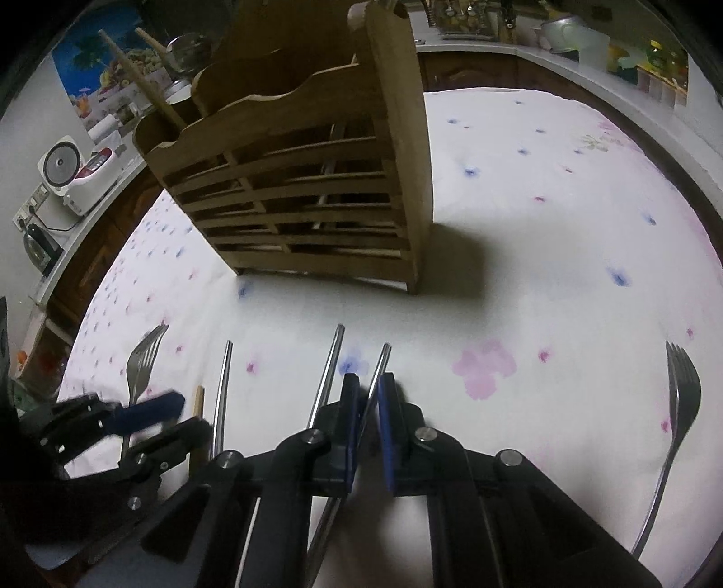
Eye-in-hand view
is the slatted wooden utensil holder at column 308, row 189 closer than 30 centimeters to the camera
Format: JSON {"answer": true}
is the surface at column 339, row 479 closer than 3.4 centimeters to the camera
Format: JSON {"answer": false}
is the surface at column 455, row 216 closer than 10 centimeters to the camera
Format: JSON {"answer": false}
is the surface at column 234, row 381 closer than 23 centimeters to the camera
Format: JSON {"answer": true}
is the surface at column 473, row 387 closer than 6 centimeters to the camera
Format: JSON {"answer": false}
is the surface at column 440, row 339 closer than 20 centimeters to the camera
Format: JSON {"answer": true}
